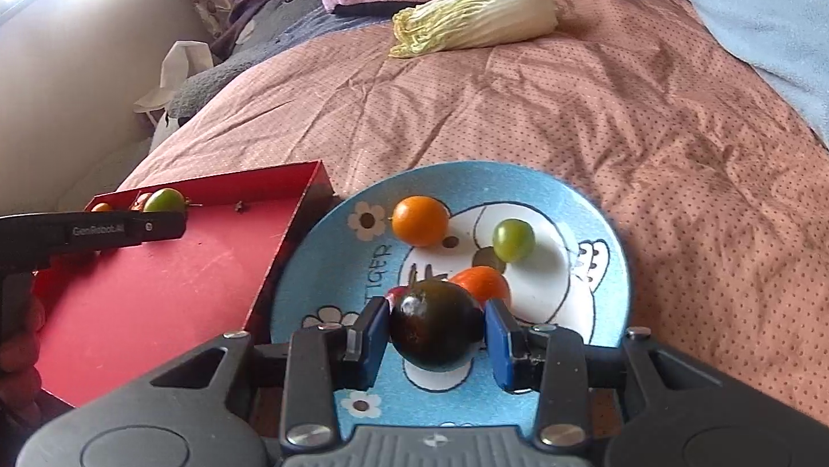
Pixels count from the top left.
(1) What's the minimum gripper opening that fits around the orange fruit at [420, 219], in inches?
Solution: ~1.5 in
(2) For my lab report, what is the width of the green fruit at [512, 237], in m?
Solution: ~0.027 m
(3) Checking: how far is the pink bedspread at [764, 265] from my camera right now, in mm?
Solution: ~197 mm
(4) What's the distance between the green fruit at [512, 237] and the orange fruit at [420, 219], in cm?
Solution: ~6.1 cm
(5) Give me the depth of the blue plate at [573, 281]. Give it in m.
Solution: ~0.243 m
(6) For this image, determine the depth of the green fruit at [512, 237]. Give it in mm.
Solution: ~255 mm
